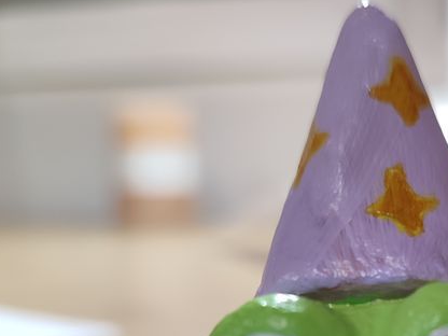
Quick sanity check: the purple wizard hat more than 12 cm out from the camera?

yes

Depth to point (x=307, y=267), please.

16.6 cm

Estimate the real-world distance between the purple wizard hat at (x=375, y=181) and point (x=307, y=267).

1.2 cm

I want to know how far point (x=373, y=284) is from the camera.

16.3 cm

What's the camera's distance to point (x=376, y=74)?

17.3 cm

